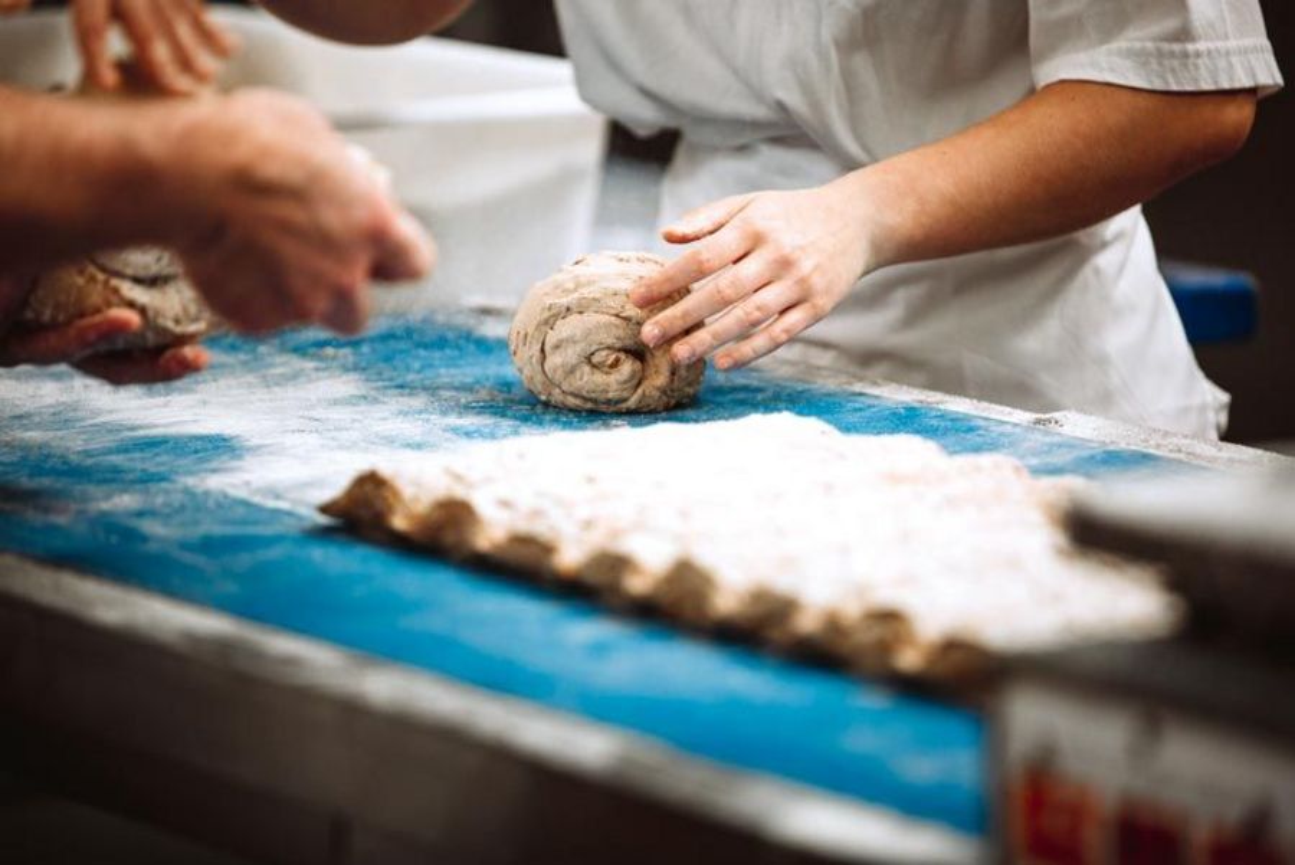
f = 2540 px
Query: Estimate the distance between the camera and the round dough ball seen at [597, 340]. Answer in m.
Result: 1.70 m
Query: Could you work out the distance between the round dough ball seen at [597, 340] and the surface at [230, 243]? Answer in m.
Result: 0.43 m
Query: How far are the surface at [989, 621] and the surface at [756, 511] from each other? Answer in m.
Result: 0.21 m
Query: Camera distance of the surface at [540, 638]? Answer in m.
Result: 1.27 m
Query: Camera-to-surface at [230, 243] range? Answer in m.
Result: 1.31 m
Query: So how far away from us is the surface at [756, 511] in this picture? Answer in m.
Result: 1.39 m
